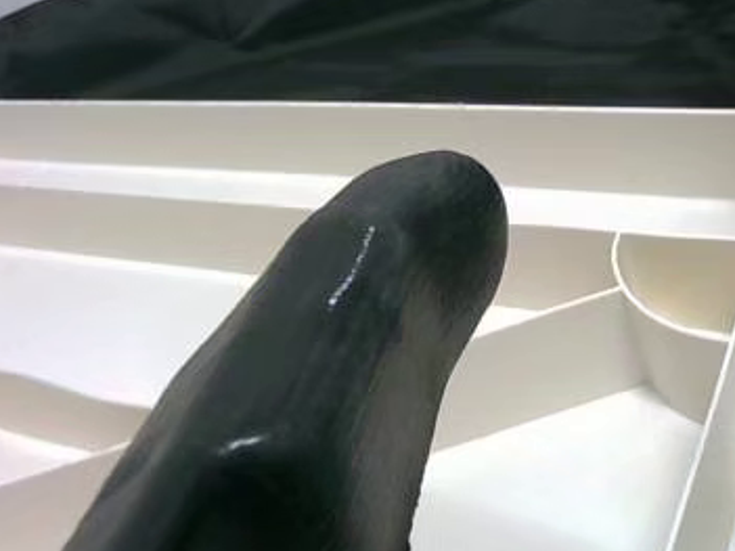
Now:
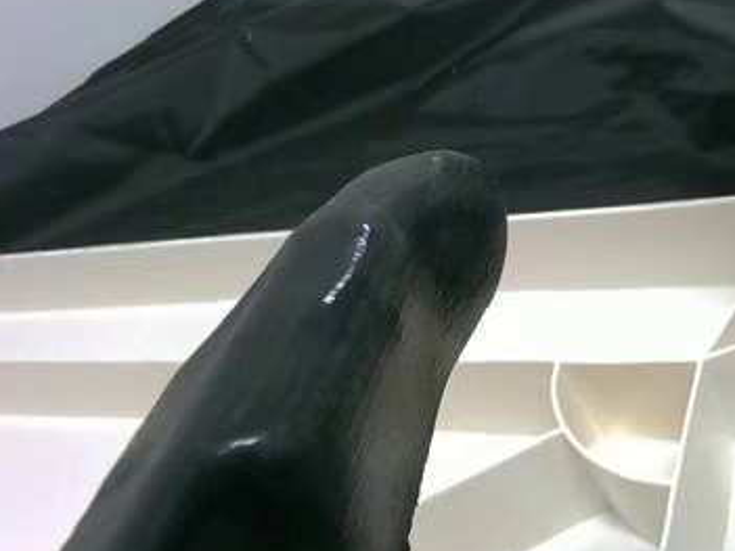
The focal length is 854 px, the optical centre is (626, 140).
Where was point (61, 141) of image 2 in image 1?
[111, 15]
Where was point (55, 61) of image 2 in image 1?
out of view
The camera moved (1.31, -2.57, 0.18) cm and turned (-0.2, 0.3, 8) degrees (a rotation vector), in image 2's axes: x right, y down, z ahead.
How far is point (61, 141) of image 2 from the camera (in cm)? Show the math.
In image 1: (111, 15)
Lens distortion: small
Without the rotation = (111, 15) rotated by (0.2, -0.3, -8) degrees = (92, 85)
Shift in y = 85 - 141 = -56 px
Pixels from centre = 85 - 140 = -55 px
Depth = (focal length * move down - pixels from centre * move ahead) / shift = (854 * (-2.57) - (-55) * 0.18) / (-56) = (-2194.78 - (-9.9)) / (-56) = -2184.88 / (-56) = 39.0 cm
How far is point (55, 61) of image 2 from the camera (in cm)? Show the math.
In image 1: out of view, so can't triangulate
Estimated depth ~ 47.2 cm
